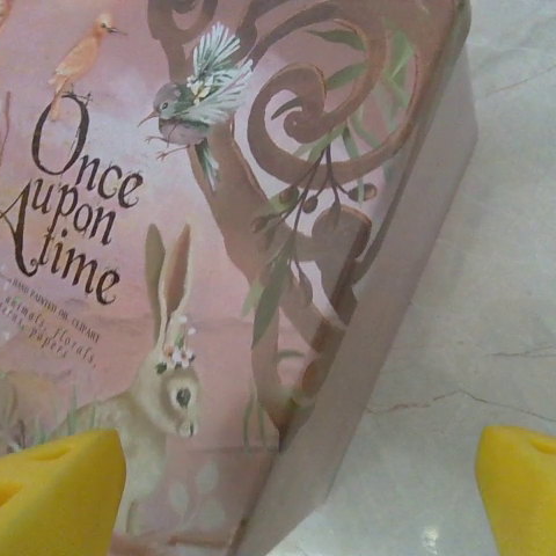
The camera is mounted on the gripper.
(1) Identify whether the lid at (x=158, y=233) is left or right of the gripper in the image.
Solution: left
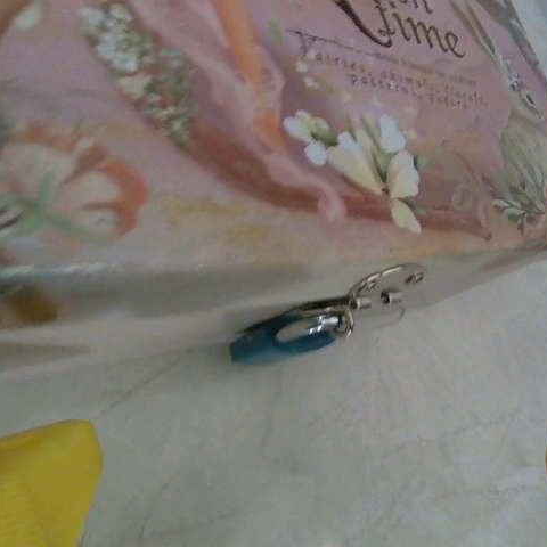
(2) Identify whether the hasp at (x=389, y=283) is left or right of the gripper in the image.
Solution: right
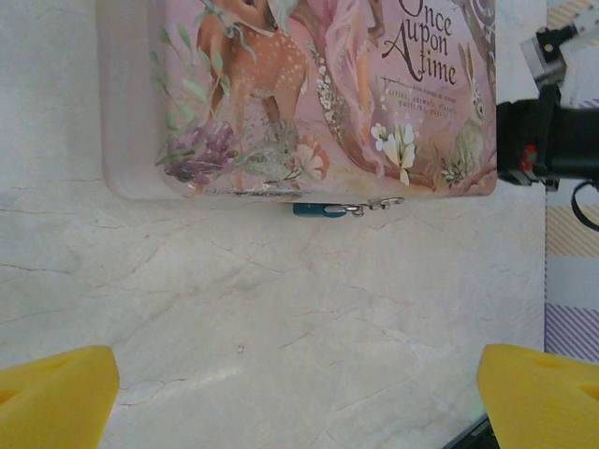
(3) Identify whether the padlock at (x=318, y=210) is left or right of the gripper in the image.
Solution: right
